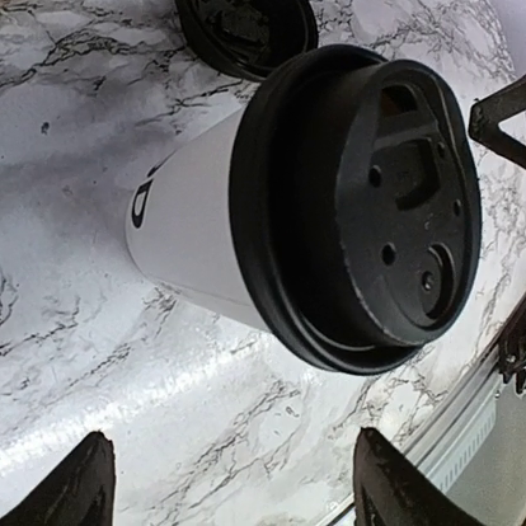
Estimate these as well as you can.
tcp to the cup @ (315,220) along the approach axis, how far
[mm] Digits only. 13
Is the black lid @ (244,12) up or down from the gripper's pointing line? up
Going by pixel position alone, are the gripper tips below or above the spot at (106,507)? above
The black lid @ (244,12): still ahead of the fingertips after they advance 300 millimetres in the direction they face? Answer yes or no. no
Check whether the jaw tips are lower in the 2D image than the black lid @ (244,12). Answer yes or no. yes
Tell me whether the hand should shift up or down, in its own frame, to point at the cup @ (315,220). up
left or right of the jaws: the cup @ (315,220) right
